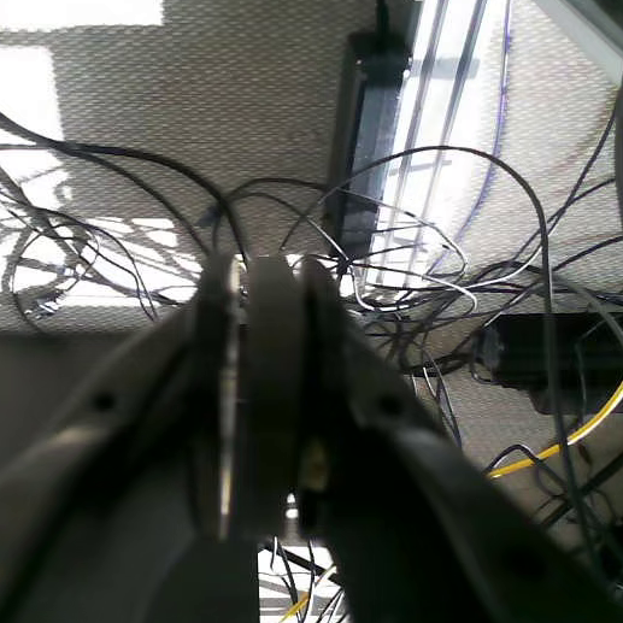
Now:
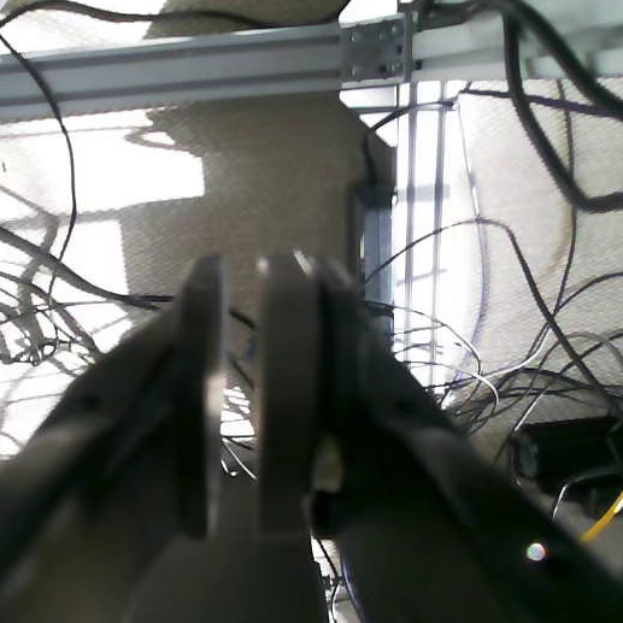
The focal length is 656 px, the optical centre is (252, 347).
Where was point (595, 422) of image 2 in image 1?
[570, 321]
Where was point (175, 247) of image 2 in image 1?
[123, 89]
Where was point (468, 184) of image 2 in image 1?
[501, 50]
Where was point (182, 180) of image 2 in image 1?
[133, 1]
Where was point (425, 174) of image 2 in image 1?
[452, 43]
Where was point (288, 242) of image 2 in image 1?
[266, 100]
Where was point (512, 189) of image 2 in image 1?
[553, 61]
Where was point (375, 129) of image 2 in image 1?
out of view
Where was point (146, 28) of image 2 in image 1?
out of view
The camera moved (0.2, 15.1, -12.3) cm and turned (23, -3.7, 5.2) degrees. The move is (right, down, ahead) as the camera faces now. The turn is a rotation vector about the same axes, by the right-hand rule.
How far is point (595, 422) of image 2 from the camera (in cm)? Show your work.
Same point in image 1: (570, 321)
Lens distortion: small
Without the rotation = (570, 321) rotated by (-23, 3.7, -5.2) degrees = (654, 564)
Parallax in y = 564 - 422 = 142 px
Pixels from centre = 564 - 347 = 217 px
Depth = (focal length * move down - pixels from centre * move ahead) / parallax = (656 * 15.1 - 217 * (-12.3)) / 142 = (9905.6 - (-2669.1)) / 142 = 12574.7 / 142 = 88.6 cm
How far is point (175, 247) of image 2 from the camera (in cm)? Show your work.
Same point in image 1: (123, 89)
Lens distortion: small
Without the rotation = (123, 89) rotated by (-23, 3.7, -5.2) degrees = (164, 375)
Parallax in y = 375 - 247 = 128 px
Pixels from centre = 375 - 347 = 28 px
Depth = (focal length * move down - pixels from centre * move ahead) / parallax = (656 * 15.1 - 28 * (-12.3)) / 128 = (9905.6 - (-344.4)) / 128 = 10250 / 128 = 80.1 cm
